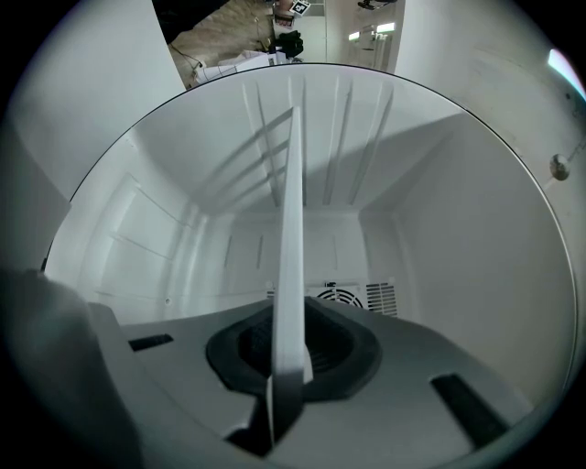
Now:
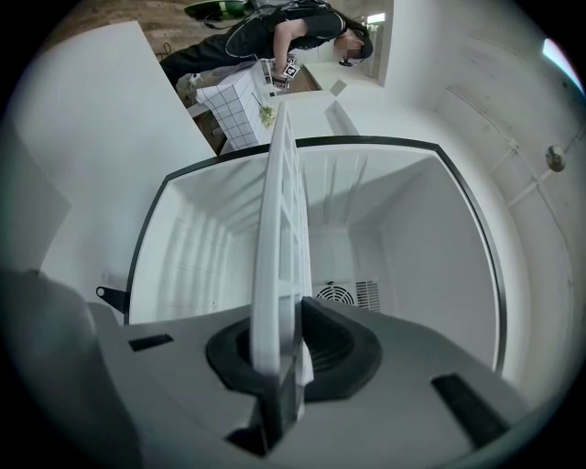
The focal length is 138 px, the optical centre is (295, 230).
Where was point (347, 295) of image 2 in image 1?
[355, 301]
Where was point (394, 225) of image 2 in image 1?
[415, 210]
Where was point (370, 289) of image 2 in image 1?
[384, 295]
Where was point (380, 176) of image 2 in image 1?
[406, 129]
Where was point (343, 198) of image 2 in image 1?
[355, 161]
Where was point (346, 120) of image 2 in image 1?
hidden
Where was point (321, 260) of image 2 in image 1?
[320, 253]
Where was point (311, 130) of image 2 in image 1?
hidden
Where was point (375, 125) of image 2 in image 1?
hidden
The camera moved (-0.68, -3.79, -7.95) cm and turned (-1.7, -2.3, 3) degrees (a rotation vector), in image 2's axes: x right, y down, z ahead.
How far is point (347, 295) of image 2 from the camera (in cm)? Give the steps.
Match in image 1: (355, 301)
Lens distortion: too large to triangulate
Estimated depth ≈ 25.9 cm
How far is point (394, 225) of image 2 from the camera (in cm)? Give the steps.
Match in image 1: (415, 210)
Lens distortion: too large to triangulate
Estimated depth ≈ 24.8 cm
